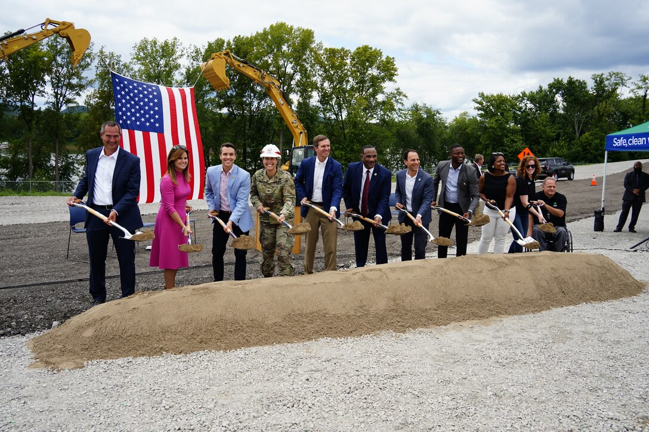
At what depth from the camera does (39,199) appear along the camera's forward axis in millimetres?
19328

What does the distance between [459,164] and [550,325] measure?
2.36 metres

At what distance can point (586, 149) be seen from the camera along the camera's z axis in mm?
52312

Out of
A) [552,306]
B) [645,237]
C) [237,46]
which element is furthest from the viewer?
[237,46]

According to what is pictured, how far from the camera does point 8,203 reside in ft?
58.5

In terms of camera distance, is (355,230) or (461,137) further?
(461,137)

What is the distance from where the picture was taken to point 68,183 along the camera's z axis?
2331 centimetres

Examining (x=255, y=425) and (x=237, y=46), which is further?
(x=237, y=46)

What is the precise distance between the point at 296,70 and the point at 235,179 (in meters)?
33.0

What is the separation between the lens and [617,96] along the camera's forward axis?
6322cm

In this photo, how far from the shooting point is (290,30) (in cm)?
3531

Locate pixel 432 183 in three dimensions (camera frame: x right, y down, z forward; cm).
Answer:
(139, -41, 584)

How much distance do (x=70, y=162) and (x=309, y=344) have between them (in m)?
36.7

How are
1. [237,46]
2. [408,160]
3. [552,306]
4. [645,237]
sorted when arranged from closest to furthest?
[552,306] → [408,160] → [645,237] → [237,46]

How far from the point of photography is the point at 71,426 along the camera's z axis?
2.56 metres

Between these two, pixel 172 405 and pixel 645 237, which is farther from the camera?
pixel 645 237

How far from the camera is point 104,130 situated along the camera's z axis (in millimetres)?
4527

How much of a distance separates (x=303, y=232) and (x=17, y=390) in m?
2.92

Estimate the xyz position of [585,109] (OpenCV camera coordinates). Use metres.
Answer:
(36.85, -15.08, 64.25)

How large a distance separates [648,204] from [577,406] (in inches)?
641

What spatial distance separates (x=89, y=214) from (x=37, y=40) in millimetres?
8944

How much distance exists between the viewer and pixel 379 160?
41594 mm

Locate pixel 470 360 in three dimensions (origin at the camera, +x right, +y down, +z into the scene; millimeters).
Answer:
(1113, 1102, 3459)
